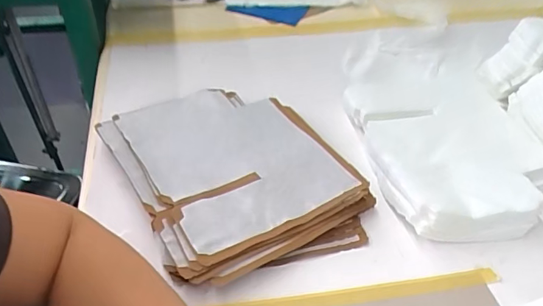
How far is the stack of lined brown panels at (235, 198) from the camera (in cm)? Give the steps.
Opposite edges: (163, 267), (356, 170)
True size: about 23.6 cm
Size in the image = sqrt((356 - 163)^2 + (267 - 170)^2) = 216 px
Focal length: about 450 px
Distance = focal length * true size / size in the image = 450 * 23.6 / 216 = 49.2 cm
